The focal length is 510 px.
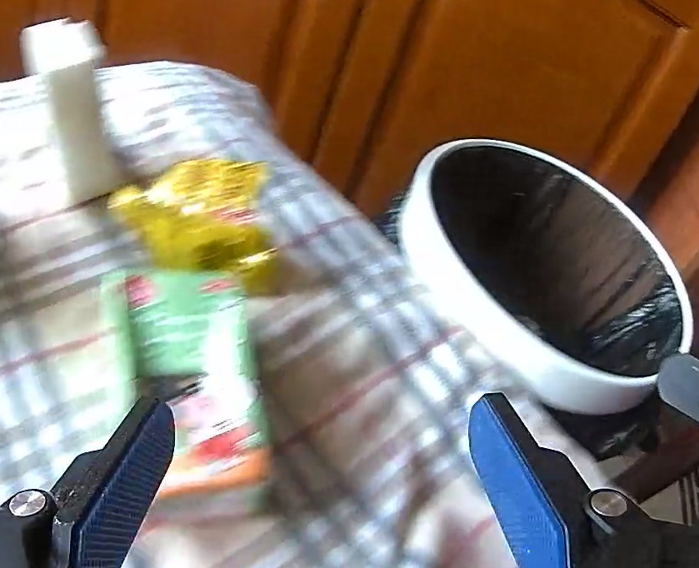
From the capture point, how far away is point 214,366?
0.162 meters

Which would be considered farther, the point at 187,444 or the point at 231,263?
the point at 231,263

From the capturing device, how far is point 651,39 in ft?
1.700

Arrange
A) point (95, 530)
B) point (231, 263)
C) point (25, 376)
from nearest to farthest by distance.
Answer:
point (95, 530) → point (25, 376) → point (231, 263)

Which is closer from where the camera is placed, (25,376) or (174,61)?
(25,376)

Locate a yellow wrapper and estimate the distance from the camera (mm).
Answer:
(201, 221), 194 mm

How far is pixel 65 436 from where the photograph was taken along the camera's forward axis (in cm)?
15.5

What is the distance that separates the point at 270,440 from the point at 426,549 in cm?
6.9

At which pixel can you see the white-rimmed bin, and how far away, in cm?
[545,362], 22.6 cm

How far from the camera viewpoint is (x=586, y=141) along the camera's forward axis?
2.094ft

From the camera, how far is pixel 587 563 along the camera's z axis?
6.5cm

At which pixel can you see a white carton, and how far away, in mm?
(71,122), 190 mm

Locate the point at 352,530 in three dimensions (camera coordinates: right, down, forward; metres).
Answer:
(0.002, 0.086, 0.166)

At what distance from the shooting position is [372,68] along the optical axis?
2.099 ft

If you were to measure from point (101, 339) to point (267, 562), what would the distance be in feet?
0.347

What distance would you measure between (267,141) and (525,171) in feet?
0.640

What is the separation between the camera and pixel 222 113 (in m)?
0.297

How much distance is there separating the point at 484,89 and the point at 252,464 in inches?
24.04

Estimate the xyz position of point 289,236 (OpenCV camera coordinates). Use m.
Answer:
(-0.028, -0.023, 0.243)

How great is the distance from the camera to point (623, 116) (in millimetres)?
599
